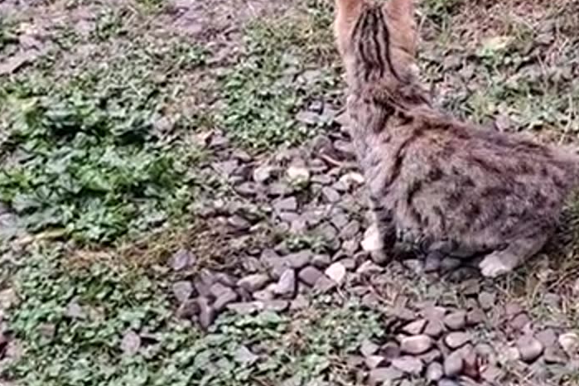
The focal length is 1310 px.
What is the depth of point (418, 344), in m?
3.068
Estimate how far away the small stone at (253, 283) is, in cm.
323.0
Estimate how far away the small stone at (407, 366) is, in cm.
302.1
